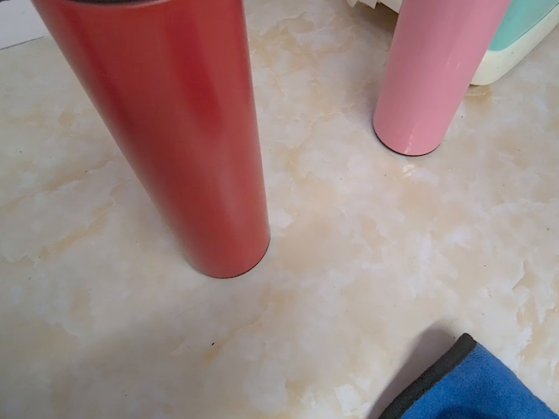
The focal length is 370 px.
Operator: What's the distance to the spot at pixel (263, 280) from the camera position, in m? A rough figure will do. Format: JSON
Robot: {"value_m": 0.27}
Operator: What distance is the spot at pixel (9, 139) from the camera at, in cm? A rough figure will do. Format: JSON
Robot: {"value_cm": 33}
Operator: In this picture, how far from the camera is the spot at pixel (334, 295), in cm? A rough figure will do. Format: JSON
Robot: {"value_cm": 26}
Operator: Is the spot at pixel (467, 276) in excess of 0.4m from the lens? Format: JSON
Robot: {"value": false}
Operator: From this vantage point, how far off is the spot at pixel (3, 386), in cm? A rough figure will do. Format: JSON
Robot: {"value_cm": 24}
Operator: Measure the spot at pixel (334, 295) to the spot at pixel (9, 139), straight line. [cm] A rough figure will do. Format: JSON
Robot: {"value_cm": 29}
